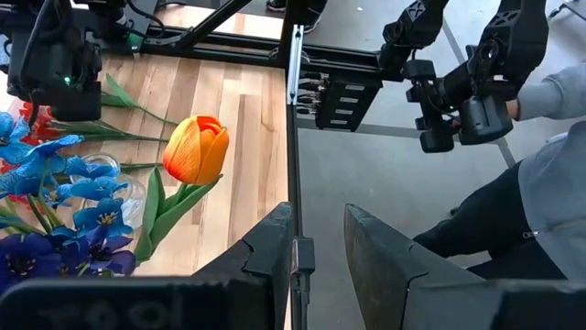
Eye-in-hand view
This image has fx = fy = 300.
From the camera's view, does the broad green leaf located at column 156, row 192 add to the count of things on the gripper's right side?
1) yes 2) no

2

Which half of the photo would a careless crop have to discard to lose the broad green leaf, left or right?
1) right 2) left

2

